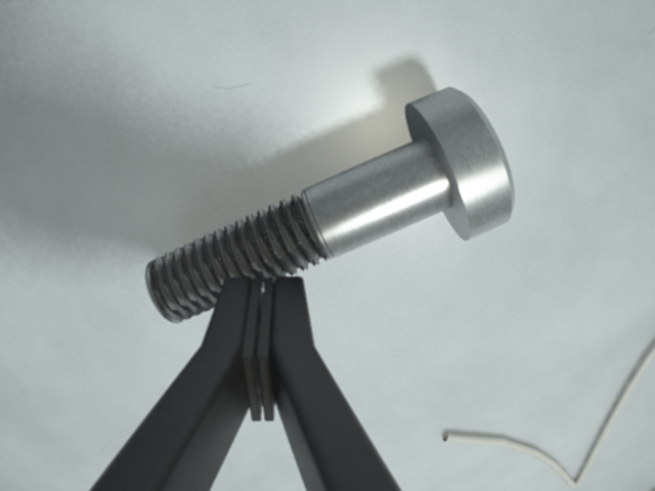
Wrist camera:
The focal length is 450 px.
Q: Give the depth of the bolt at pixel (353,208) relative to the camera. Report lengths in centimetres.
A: Looking through the camera, the bolt at pixel (353,208) is about 10.5 cm away.
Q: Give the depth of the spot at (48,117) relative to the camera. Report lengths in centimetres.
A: Looking through the camera, the spot at (48,117) is about 11.2 cm away.
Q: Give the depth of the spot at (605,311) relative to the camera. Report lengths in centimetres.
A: Looking through the camera, the spot at (605,311) is about 16.7 cm away.
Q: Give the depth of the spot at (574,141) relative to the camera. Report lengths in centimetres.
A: Looking through the camera, the spot at (574,141) is about 13.2 cm away.
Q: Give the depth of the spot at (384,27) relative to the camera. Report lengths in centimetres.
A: Looking through the camera, the spot at (384,27) is about 11.2 cm away.
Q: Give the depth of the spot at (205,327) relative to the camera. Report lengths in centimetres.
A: Looking through the camera, the spot at (205,327) is about 15.0 cm away.
